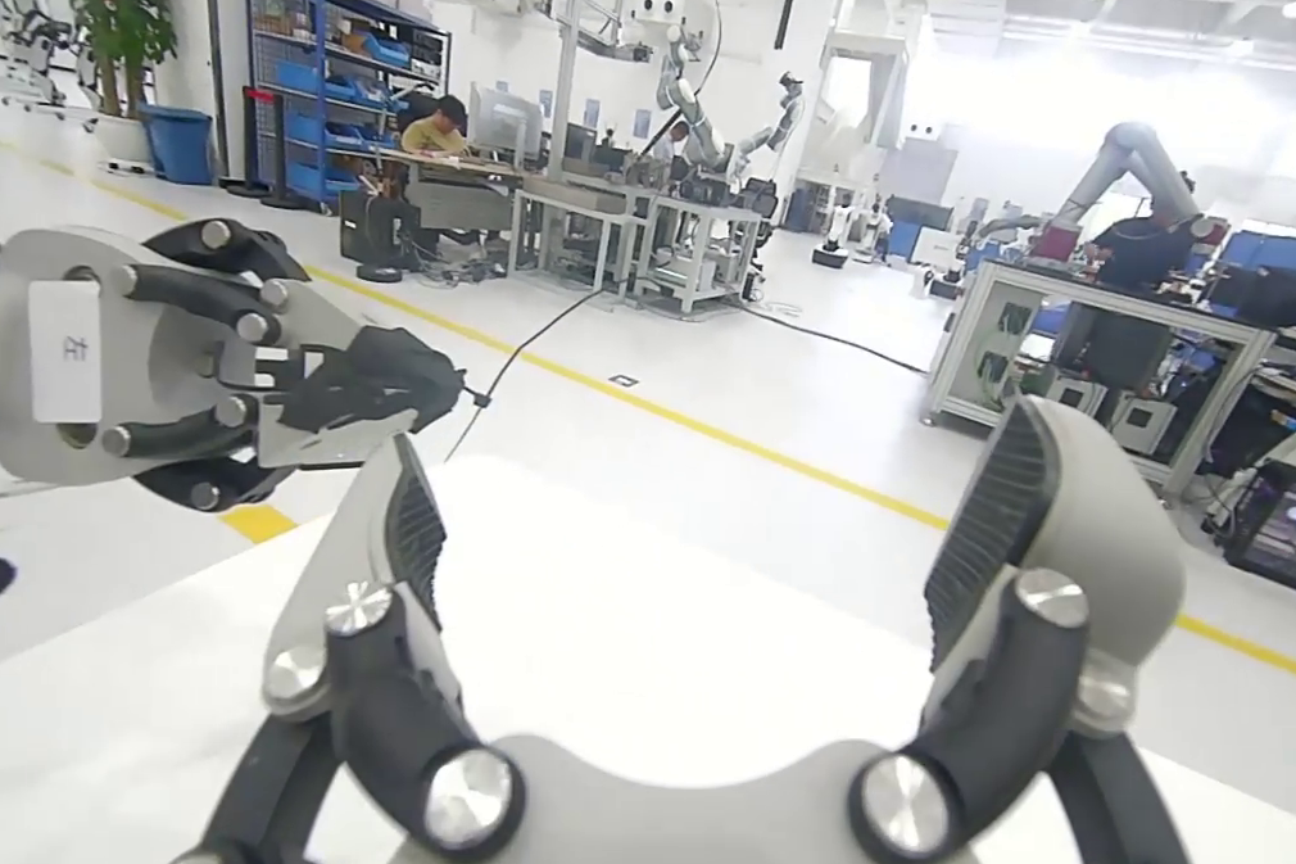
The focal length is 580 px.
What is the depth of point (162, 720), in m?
0.34
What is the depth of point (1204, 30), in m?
5.27
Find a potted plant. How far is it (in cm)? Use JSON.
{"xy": [121, 0], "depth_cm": 396.3}
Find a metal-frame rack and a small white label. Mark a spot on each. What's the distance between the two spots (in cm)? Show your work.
Metal-frame rack: at (331, 57), depth ≈ 432.2 cm
Small white label: at (63, 311), depth ≈ 15.8 cm
Offset across the image ≈ 359.7 cm
Depth offset = 432.2 − 15.8 = 416.4 cm
Total distance = √(offset across the image² + depth offset²) = √(359.7² + 416.4²) = 550.2 cm
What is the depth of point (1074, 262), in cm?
310.5
